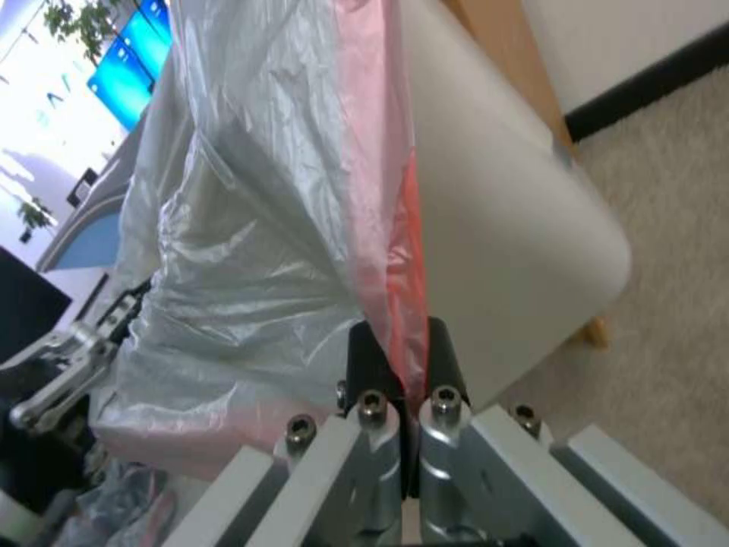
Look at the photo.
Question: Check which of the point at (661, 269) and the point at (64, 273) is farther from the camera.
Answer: point at (64, 273)

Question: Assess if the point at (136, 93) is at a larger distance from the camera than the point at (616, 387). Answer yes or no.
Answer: yes

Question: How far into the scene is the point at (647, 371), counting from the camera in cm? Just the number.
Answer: 46.4

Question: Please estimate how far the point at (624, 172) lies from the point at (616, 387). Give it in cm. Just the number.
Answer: 29.5

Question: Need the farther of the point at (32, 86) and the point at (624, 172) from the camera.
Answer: point at (32, 86)

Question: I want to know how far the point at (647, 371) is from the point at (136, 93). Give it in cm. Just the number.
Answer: 663.7

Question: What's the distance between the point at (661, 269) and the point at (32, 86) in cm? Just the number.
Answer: 670.3

